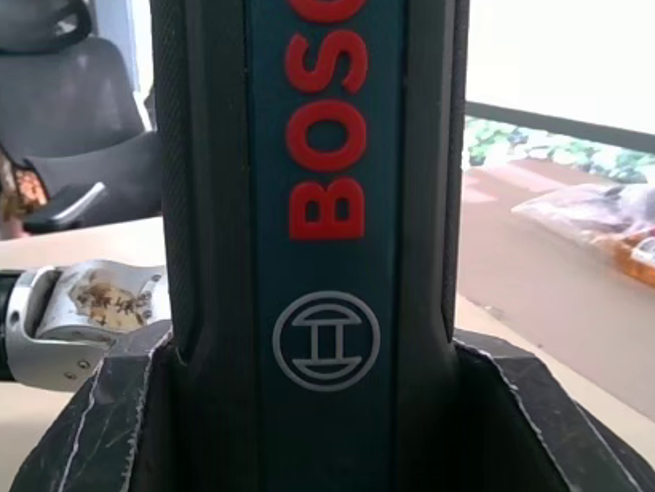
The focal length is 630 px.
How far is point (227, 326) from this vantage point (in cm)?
6.7

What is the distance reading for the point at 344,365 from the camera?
6.8 cm

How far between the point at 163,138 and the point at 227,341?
0.023 metres

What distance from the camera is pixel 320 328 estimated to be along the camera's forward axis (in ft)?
0.217

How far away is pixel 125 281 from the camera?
29.8 centimetres

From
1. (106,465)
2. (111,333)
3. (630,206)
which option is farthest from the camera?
(630,206)

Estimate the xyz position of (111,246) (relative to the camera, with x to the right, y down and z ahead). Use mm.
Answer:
(-230, 0, 645)

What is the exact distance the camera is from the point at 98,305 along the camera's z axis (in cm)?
28.5

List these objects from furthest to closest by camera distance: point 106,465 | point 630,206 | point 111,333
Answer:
point 630,206
point 111,333
point 106,465

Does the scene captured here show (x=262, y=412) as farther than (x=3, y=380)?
No

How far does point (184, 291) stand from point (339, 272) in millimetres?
18

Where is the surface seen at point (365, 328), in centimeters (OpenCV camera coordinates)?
(0.4, 0.9, 6.7)

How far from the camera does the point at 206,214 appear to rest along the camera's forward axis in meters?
0.065

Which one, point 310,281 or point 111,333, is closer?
point 310,281

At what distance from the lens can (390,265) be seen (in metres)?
0.066

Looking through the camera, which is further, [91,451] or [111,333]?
[111,333]

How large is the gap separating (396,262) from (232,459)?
30mm

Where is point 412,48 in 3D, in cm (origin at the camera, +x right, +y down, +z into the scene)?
(0.8, -1.9, 6.3)

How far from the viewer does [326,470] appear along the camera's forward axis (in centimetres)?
7.1

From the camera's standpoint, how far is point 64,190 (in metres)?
1.291

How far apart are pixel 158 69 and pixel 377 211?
1.08 inches

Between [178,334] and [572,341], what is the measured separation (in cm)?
46.9

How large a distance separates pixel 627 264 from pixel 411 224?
58.0cm
